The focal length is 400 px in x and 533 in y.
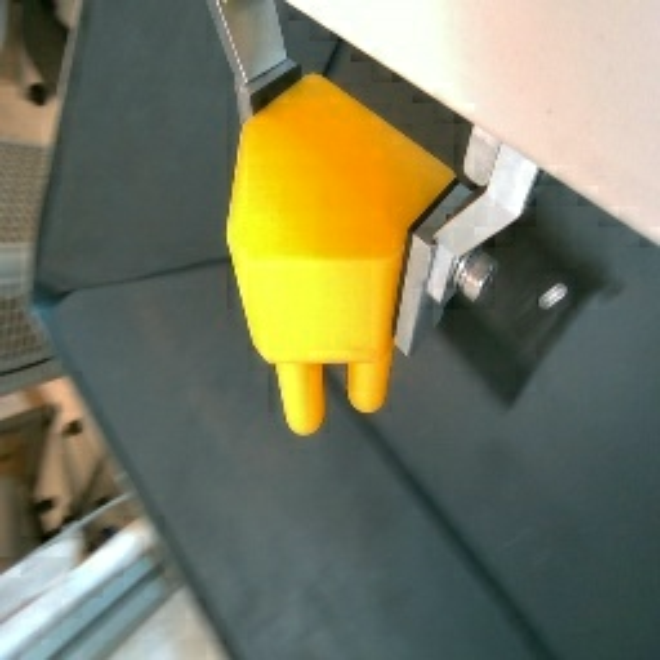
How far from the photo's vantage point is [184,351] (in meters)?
0.45

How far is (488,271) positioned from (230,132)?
37.2cm

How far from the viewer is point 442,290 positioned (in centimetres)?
10.8

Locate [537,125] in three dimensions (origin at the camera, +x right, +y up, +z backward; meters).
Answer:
(0.033, 0.024, -0.061)

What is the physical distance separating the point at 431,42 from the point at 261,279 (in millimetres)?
60

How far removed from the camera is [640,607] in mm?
333

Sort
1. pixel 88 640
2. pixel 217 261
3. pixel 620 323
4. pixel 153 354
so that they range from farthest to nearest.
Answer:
pixel 217 261 > pixel 153 354 > pixel 88 640 > pixel 620 323

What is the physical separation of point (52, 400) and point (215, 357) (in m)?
2.22

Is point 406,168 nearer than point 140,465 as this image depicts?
Yes

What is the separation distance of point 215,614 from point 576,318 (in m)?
0.38

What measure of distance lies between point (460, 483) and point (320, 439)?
0.14 meters

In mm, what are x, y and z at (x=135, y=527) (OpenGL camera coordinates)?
(-202, -160, -431)

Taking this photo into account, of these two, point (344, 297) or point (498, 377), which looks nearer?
point (344, 297)

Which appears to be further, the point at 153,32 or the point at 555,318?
the point at 153,32

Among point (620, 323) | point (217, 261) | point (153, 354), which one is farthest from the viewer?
point (217, 261)

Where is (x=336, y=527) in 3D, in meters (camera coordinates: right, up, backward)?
(0.014, -0.147, -0.398)

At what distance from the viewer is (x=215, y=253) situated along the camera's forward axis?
476 millimetres

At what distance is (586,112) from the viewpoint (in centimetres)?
5.6

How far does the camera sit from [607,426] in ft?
1.08

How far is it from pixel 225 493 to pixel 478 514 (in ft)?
0.82

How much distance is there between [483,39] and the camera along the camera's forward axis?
0.06 meters

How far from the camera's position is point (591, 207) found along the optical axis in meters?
0.31

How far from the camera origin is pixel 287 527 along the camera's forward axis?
0.40 meters
